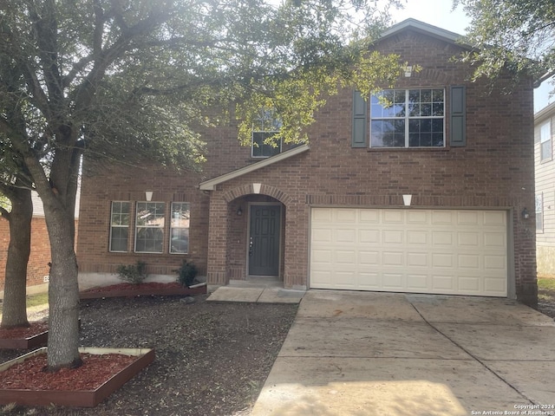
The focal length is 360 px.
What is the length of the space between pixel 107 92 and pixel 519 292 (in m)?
9.82

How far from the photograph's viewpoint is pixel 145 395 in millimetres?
4105

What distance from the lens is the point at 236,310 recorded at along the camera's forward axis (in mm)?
7910

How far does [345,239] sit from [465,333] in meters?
3.91

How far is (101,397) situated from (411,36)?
34.5 feet

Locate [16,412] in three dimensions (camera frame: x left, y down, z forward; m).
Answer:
(2.70, 2.11, 3.72)

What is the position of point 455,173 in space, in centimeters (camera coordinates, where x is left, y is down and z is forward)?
(-456, -88, 920)

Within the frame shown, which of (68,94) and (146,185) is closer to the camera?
(68,94)

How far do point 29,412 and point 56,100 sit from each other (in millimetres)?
3613

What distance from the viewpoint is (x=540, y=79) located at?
9.13 m

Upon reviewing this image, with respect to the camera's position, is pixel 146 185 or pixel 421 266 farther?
pixel 146 185

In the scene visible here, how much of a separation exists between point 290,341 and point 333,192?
4746 millimetres

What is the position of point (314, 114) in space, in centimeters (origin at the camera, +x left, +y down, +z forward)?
(-100, -254, 980)

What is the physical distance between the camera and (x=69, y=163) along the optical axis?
16.0 feet

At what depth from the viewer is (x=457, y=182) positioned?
30.1ft

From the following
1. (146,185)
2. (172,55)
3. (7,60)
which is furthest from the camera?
(146,185)

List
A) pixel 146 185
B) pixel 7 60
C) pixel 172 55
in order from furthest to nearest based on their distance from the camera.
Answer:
pixel 146 185 → pixel 172 55 → pixel 7 60

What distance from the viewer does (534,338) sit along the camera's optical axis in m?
6.12

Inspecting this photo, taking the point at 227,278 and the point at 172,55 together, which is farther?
the point at 227,278

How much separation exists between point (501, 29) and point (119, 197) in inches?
440

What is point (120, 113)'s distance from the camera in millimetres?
4691

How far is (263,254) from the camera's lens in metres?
10.8

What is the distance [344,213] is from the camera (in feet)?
31.9
